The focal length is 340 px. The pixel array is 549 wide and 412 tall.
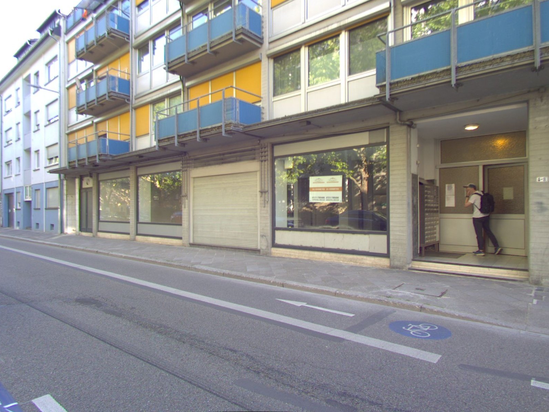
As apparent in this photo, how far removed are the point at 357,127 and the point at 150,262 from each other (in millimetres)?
7083

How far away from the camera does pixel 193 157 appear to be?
12.8 meters

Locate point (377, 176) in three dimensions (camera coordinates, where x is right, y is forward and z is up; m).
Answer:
(4.88, 16.64, 1.37)

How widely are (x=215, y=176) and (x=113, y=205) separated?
9483 millimetres

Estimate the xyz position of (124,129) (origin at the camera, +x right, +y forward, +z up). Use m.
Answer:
(-7.20, 16.05, 3.55)

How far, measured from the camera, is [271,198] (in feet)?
34.4

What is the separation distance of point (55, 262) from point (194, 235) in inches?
180

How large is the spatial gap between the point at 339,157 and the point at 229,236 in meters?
4.40

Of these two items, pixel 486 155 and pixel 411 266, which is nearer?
pixel 411 266

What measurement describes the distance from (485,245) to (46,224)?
24.9m

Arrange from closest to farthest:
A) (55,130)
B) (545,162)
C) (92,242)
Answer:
1. (545,162)
2. (92,242)
3. (55,130)

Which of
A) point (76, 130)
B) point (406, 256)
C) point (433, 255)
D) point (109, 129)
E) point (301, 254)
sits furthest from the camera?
point (76, 130)

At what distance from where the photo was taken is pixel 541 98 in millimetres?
6547

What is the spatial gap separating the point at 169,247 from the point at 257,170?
5098 millimetres

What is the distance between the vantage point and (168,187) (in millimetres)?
21452

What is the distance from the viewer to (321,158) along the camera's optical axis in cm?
1051

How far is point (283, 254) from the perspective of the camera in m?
10.2

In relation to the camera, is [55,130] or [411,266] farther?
[55,130]

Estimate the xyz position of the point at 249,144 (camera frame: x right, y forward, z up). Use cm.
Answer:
(-80, 1089, 191)

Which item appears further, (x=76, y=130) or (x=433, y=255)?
(x=76, y=130)

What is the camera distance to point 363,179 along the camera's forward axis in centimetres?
1667

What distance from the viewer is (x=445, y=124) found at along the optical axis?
841 cm

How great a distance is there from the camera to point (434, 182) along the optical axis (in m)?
9.81
